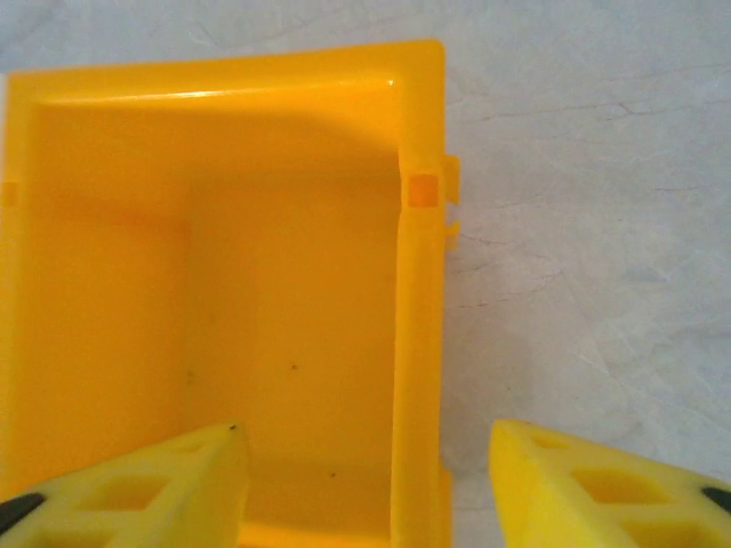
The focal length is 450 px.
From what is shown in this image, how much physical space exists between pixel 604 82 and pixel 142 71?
15.4cm

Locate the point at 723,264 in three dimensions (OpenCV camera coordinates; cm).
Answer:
(12.4, -0.4, 15.2)

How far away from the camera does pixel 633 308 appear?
0.158 metres

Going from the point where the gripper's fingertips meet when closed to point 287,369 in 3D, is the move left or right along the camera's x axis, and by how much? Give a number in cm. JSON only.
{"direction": "left", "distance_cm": 3.1}

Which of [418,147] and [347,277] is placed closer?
[418,147]

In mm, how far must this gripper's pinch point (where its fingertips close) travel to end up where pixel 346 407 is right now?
86

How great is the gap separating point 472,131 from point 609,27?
6.0 centimetres

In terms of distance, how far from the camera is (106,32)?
0.690 ft

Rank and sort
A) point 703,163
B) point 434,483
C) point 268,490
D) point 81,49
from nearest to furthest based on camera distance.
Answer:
point 434,483
point 703,163
point 268,490
point 81,49

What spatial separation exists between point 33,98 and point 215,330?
4.03 inches

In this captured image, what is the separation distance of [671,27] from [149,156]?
7.34 inches

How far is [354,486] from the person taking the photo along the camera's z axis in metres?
0.175

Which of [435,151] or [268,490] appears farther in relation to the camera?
[268,490]

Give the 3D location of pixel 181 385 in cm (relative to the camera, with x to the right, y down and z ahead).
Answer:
(-7.5, 4.6, 18.7)

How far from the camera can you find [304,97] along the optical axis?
0.111m

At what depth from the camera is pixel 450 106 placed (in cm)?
17.4

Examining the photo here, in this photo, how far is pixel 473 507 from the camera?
168 millimetres

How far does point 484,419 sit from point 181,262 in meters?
0.136

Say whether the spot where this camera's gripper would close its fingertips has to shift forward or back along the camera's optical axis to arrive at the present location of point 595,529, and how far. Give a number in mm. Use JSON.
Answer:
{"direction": "back", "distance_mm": 38}

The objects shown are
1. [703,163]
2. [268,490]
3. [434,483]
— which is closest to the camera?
[434,483]

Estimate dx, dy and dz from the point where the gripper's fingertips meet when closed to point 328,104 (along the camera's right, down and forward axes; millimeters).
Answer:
(-10, -78, 21)

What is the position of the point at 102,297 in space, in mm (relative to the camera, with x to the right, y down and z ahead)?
(-84, 7, 144)

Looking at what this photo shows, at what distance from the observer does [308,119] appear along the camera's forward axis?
0.400 feet

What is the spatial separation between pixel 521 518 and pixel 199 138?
0.426 ft

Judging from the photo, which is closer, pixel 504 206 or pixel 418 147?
pixel 418 147

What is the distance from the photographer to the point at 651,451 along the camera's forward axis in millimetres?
155

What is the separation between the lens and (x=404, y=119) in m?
0.099
